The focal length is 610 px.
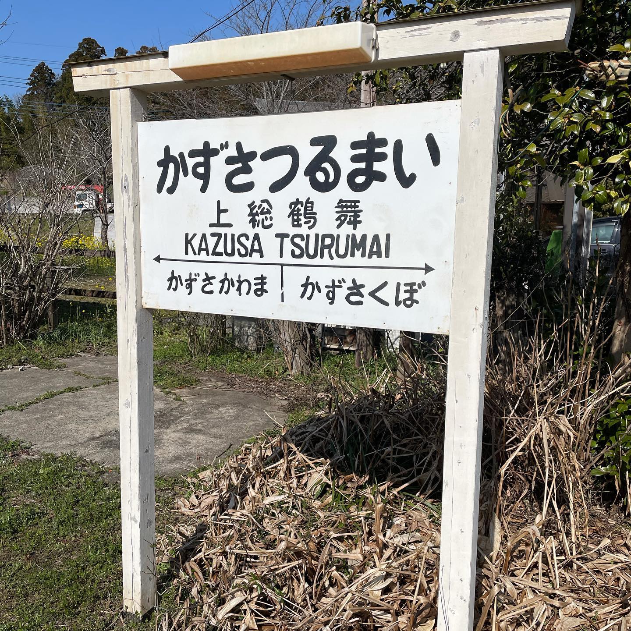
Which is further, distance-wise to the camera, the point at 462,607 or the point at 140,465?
the point at 140,465

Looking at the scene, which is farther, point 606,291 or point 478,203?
point 606,291

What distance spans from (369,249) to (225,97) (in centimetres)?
600

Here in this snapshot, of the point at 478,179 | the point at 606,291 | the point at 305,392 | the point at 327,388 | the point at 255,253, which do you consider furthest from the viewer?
the point at 305,392

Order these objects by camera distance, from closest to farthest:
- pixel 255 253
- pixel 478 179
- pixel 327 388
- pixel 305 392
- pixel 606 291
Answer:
pixel 478 179 → pixel 255 253 → pixel 606 291 → pixel 327 388 → pixel 305 392

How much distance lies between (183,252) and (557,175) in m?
2.38

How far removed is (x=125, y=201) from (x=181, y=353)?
15.9ft

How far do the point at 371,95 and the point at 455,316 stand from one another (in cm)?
504

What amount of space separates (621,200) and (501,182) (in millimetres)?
3013

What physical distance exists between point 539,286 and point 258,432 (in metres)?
2.43

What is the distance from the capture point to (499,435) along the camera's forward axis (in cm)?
313

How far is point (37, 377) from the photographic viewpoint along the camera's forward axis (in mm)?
6453

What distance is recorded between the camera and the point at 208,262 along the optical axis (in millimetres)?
2479

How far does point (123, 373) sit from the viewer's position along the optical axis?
270 centimetres

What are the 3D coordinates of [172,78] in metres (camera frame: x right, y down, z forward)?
(-0.57, -0.95, 2.44)

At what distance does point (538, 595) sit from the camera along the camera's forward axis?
2406 millimetres

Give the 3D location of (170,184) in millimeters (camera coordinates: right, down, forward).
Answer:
(-606, -550, 2543)

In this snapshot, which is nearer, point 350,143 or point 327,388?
point 350,143

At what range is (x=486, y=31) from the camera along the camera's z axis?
1895mm

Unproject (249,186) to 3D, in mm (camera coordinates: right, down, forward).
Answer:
(-258, -500, 2363)

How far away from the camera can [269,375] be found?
21.7 feet

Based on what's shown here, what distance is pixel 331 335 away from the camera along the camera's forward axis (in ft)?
23.7

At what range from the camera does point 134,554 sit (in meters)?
2.72
